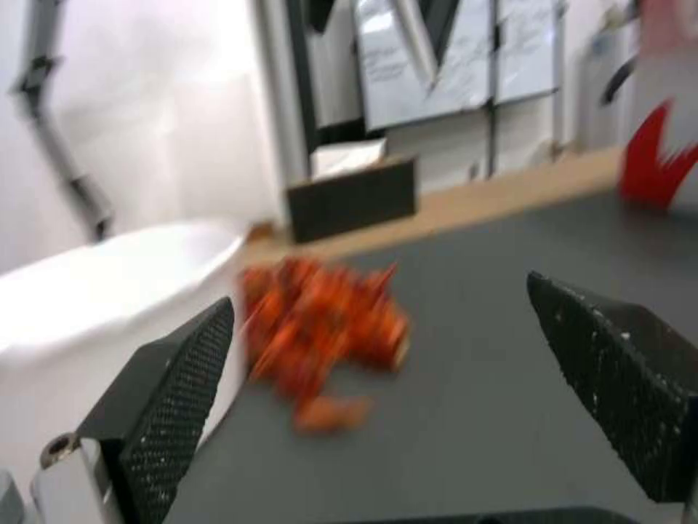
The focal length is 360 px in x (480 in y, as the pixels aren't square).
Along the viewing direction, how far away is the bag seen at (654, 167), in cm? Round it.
43 centimetres.
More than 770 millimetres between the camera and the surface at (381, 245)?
No.
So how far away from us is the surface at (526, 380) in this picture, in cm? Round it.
25 centimetres.
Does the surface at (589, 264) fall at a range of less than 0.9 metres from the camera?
Yes.
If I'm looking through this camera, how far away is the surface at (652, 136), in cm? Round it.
42 centimetres.
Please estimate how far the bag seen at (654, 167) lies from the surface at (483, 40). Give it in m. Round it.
2.26 metres.
